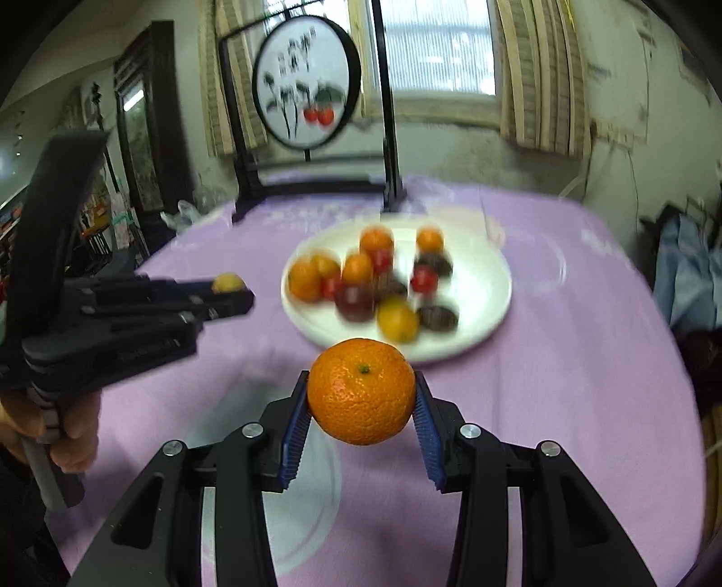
Question: Kindly provide the distance between the spot at pixel (151, 454) and the spot at pixel (367, 195). Give it in mm. Roughly is fine.
Answer: Close to 568 mm.

Question: how far is it the spot at pixel (528, 387) to the spot at pixel (220, 204)
Give it in mm. Roughly is fine.
Answer: About 1689 mm apart.

Question: What's the depth to the spot at pixel (528, 387) (mm)? Roughly is fine.
Answer: About 203 mm.

Question: Distance from camera to the spot at pixel (234, 410): does it exceed 100 mm? Reply YES or NO.
Answer: YES

Question: Is it more than 280 mm from the camera to the spot at pixel (570, 454)? Reply YES or NO.
Answer: NO

Question: Range to the spot at pixel (367, 195) (mm)? Roughly is fine.
Answer: That's 550 mm.

Question: Find the distance between the spot at pixel (151, 454) and the camera. Give it in mm. Roughly is fine.
Answer: 178 mm, roughly.

